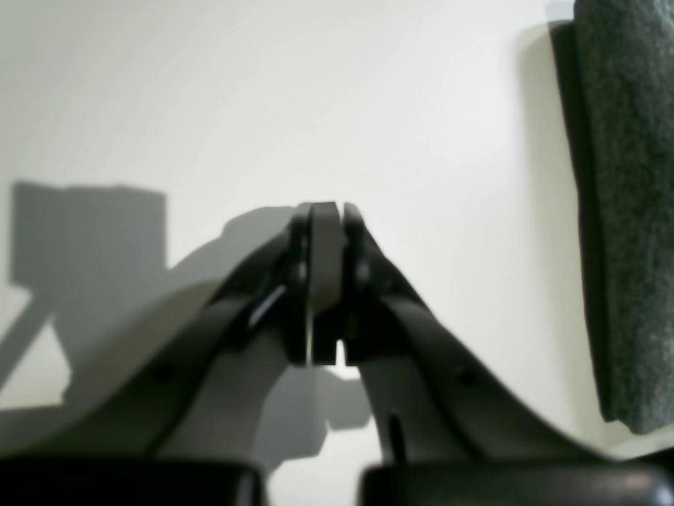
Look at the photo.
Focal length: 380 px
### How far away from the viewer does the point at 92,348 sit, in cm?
12

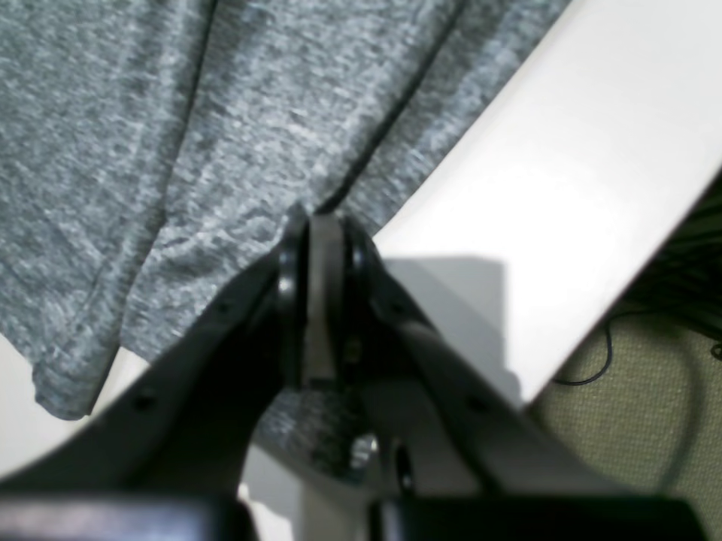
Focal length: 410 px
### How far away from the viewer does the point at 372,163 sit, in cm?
14

